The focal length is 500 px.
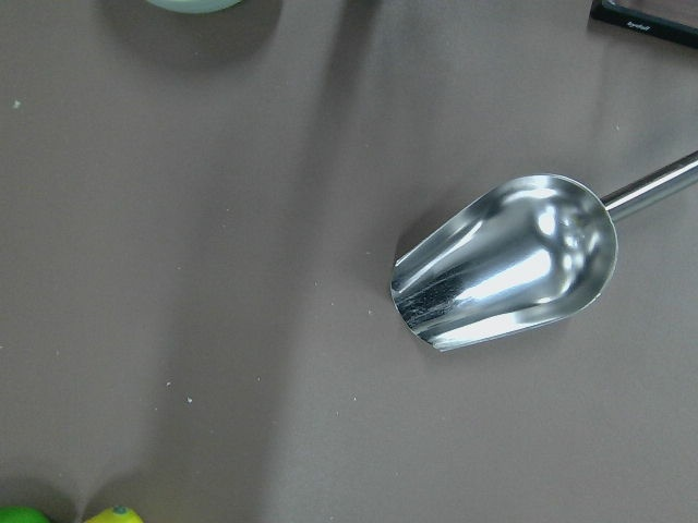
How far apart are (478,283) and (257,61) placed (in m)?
0.223

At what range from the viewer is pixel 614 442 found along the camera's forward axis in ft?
1.187

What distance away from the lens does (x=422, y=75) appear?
36.3cm

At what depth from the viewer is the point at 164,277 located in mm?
361

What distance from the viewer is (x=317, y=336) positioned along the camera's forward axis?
1.188ft

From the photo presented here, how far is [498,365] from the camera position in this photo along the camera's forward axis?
0.362 metres

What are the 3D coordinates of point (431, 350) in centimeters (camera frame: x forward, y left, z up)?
(36.3, -5.8, -6.5)

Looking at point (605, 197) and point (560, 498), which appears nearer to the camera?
point (605, 197)

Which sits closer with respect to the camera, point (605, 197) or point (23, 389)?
point (605, 197)

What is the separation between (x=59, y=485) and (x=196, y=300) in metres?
0.166

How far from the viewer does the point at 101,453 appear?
1.182 feet

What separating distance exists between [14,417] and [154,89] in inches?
10.09

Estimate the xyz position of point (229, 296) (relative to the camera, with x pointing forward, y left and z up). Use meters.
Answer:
(0.362, 0.087, -0.027)

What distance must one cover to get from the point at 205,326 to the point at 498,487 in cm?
24.0

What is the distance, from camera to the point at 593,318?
14.27 inches

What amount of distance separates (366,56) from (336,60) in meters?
0.022

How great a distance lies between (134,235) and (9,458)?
0.603ft

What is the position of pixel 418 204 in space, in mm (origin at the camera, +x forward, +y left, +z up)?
(363, -49, 40)

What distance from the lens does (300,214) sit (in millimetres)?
362

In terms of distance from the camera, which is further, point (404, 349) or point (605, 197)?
point (404, 349)

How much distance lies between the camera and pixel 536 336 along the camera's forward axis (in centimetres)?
36.2
